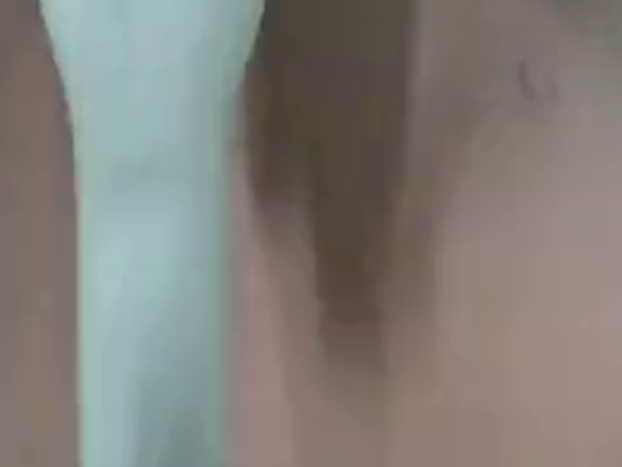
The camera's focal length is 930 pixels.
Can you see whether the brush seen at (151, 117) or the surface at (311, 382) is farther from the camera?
The surface at (311, 382)
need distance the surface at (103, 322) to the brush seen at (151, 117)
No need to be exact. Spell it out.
Three centimetres
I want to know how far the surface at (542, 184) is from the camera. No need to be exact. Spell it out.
Twenty-one centimetres
